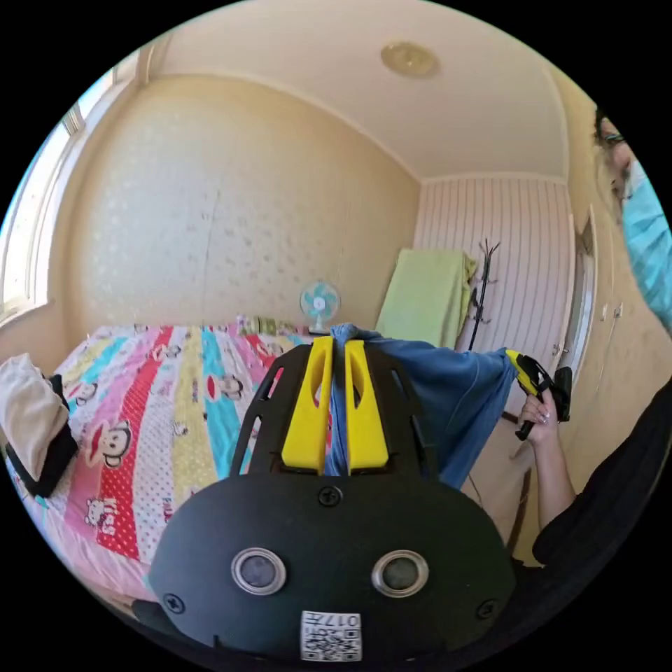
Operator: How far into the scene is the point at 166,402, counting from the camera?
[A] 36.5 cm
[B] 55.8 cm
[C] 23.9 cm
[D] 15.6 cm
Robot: [B] 55.8 cm
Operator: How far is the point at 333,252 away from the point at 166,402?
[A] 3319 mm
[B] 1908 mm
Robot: [B] 1908 mm
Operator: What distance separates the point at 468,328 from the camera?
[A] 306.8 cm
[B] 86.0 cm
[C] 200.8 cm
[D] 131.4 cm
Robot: [C] 200.8 cm
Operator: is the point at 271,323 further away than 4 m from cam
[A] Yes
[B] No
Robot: [B] No
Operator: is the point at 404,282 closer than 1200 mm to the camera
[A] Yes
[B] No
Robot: [B] No
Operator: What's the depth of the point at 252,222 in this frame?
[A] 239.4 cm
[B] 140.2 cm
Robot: [B] 140.2 cm
